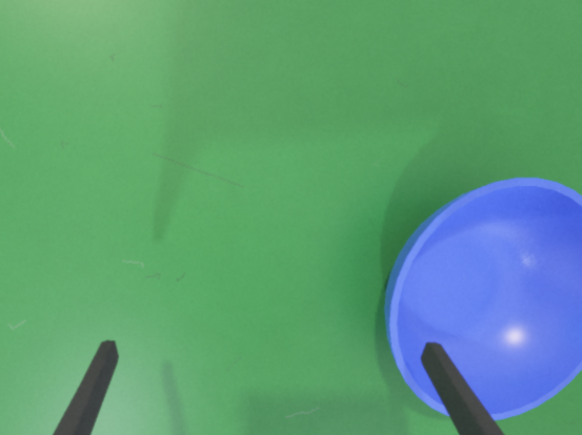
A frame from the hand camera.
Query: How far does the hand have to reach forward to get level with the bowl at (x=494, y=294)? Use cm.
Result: 5.5
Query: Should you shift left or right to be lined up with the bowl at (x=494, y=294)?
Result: right
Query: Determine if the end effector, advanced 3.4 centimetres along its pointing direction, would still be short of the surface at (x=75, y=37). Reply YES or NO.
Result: YES
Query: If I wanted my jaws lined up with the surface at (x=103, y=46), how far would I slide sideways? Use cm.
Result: 6.1 left
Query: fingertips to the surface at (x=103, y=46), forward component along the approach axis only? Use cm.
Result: 7.2
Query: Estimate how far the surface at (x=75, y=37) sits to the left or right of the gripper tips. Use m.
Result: 0.071 left
